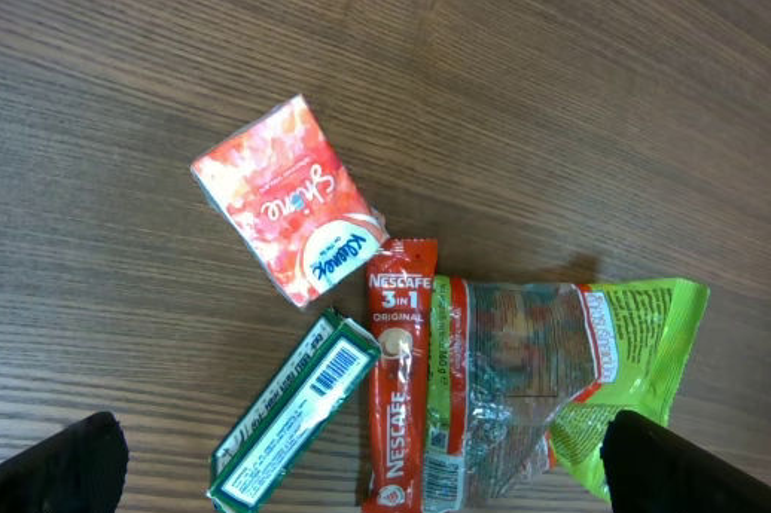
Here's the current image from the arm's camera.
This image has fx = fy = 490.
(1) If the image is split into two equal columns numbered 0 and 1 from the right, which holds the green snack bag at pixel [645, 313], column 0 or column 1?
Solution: Column 0.
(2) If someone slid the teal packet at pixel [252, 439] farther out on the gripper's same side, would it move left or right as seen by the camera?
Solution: Left.
